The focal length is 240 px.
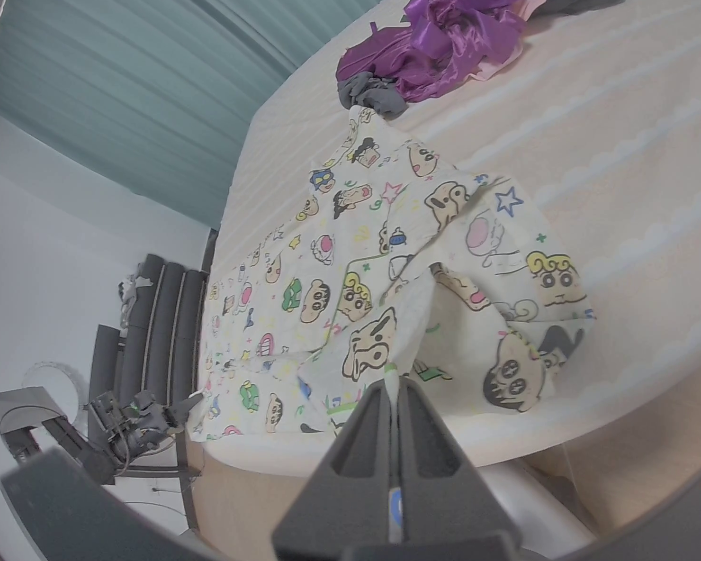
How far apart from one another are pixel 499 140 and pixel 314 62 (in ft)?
3.344

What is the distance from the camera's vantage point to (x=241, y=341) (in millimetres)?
390

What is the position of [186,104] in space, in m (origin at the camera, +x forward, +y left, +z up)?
(1.224, 1.133, 1.108)

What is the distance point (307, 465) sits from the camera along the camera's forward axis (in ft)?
0.806

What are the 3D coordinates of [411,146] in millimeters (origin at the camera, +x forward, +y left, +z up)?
(239, -65, 147)

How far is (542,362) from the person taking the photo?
10.9 cm

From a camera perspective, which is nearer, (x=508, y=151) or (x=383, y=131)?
(x=508, y=151)

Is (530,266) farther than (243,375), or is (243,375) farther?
(243,375)

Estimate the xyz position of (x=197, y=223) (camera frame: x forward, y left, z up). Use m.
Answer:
(2.092, 1.444, 0.493)

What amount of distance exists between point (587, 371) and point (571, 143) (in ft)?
0.622

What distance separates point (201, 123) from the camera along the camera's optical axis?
137.3 cm

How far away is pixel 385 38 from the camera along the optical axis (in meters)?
0.299

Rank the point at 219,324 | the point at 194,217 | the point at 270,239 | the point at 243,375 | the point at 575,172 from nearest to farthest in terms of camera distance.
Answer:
1. the point at 575,172
2. the point at 243,375
3. the point at 270,239
4. the point at 219,324
5. the point at 194,217

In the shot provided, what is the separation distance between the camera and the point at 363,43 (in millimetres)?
344

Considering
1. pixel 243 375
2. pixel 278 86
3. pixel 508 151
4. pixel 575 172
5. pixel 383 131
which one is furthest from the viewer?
pixel 278 86

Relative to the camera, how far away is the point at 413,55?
0.846 feet

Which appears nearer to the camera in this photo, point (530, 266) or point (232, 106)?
point (530, 266)

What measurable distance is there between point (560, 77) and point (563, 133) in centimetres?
9.4

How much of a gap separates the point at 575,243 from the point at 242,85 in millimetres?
1807

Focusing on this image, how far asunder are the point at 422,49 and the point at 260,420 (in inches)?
20.45

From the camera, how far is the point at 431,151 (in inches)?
9.13

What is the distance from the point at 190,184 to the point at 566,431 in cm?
239.3

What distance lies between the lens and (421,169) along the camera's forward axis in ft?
0.752
